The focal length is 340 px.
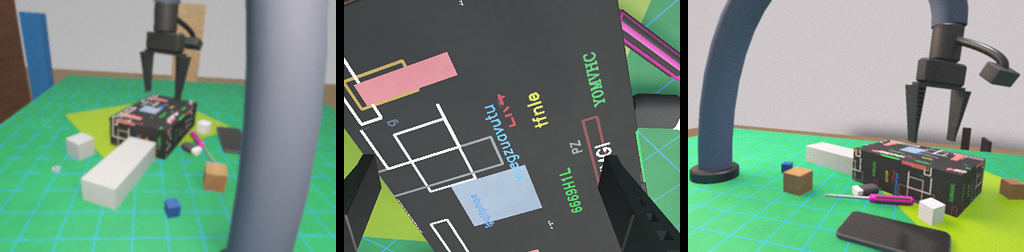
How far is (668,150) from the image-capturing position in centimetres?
28.9

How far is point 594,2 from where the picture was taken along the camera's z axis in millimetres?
139

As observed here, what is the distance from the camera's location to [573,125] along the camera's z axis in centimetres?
17.6

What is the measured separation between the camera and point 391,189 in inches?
7.46

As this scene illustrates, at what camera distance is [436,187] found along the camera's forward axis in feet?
0.629

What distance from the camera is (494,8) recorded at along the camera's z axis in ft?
0.448

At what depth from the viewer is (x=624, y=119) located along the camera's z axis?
17.6 cm

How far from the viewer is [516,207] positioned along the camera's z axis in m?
0.207

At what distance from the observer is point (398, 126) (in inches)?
6.53
